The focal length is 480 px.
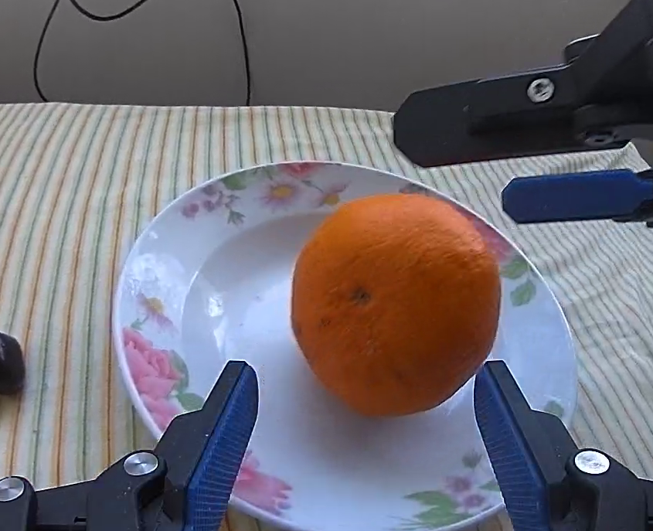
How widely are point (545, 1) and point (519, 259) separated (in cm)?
45.3

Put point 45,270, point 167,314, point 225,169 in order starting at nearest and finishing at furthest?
1. point 167,314
2. point 45,270
3. point 225,169

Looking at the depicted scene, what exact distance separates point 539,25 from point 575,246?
1.234 ft

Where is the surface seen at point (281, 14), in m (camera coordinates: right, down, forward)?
(-0.052, -0.265, 0.454)

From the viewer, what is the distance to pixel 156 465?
0.08 meters

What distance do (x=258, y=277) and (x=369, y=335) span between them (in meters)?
0.09

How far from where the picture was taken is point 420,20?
0.48 metres

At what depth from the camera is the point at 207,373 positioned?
16.0cm

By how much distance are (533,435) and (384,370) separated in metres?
0.06

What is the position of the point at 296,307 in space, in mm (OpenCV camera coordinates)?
(-10, 13, 152)

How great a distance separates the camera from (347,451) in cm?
15.4

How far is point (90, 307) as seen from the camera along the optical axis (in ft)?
0.62

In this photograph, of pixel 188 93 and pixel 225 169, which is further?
pixel 188 93

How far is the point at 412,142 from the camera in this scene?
104 mm

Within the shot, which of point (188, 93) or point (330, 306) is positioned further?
point (188, 93)

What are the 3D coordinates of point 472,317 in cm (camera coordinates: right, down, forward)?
(4.2, 1.5, 13.3)

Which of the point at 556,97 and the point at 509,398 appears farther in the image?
the point at 509,398

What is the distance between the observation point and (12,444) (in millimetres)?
136

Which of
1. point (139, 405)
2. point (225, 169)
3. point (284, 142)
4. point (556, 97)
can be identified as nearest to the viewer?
point (556, 97)

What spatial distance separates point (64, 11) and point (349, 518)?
50.7 cm

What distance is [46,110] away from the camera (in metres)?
0.28

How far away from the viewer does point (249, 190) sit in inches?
8.63

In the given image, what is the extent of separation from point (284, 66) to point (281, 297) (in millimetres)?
381
